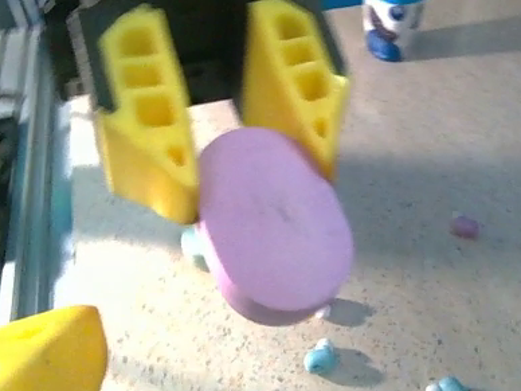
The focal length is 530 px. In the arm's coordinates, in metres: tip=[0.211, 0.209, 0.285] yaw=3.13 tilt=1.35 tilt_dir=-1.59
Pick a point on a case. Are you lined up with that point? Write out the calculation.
Case: at (273, 219)
Going straight down, the gripper lands: below the picture
Offset right in the picture: about -0.011 m
Offset up in the picture: about 0.049 m
Picture right, in the arm's axes = (cos(yaw), sin(yaw)) = (cos(3.13), sin(3.13)) = (-1.000, 0.012)
Picture up, in the arm's axes = (-sin(yaw), cos(yaw)) = (-0.012, -1.000)
Move = offset right * picture right + offset up * picture up = -0.011 * (-1.000, 0.012) + 0.049 * (-0.012, -1.000) = (0.010, -0.049) m
New position = tip + move = (0.211, 0.209) + (0.010, -0.049) = (0.221, 0.160) m
Distance to move = sqrt(0.010^2 + (-0.049)^2) = 0.050 m
Lined up (within 0.02 m)? 0.050 >= 0.02, so no
